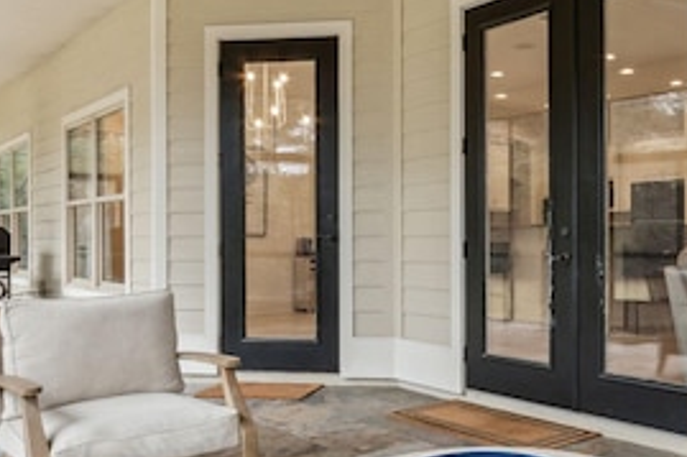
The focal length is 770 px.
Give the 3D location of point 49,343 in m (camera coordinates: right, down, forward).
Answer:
(-1.08, 0.44, 3.22)

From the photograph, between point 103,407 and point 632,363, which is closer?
point 103,407

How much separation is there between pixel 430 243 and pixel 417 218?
0.73ft

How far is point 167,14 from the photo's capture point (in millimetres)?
6374

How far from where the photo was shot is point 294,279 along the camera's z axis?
5958 millimetres

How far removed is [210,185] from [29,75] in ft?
16.1

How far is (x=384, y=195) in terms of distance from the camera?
5676 mm

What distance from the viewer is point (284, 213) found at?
237 inches

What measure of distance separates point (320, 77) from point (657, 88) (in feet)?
9.10

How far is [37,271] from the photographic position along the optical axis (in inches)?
381

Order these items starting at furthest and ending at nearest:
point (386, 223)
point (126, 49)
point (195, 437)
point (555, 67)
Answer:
point (126, 49), point (386, 223), point (555, 67), point (195, 437)

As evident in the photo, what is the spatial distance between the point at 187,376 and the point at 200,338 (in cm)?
30

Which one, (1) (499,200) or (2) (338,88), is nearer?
(1) (499,200)

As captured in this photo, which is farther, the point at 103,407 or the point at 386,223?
the point at 386,223

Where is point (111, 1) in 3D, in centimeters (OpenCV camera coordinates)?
(-188, -191, 708)

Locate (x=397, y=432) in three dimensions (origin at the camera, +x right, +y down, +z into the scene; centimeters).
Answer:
(31, 112, 423)

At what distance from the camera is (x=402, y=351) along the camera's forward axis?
5.54m

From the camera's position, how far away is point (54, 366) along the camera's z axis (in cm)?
321

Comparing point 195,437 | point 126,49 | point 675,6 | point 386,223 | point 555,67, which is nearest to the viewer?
point 195,437

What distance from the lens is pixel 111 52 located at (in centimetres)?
740

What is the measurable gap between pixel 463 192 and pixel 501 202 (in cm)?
34

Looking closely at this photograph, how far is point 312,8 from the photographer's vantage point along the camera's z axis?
5.94m

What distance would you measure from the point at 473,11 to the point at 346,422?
2.71 meters
